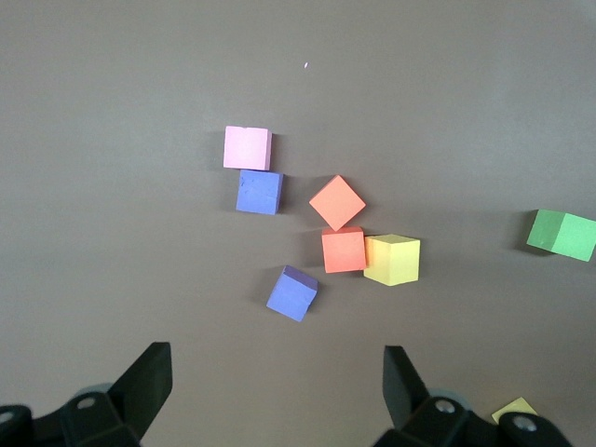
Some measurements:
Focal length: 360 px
[request] Would moving right or moving left take the gripper away from the pink block at (247,146)?
[reply] right
[request] is the orange block at (336,202) close enough for the fingertips if they can only reach 500 mm? Yes or no?
[reply] yes
[request] For horizontal centring in the photo, must the yellow block at (392,253) travel left or right?
[reply] left
[request] Is it true that advancing the gripper 200 mm would make its fingertips undershoot the yellow block at (392,253)? Yes or no?
[reply] yes
[request] Vertical direction only, in the image: which way is the yellow block at (392,253) from the pink block at (247,146), up or down?
[reply] down
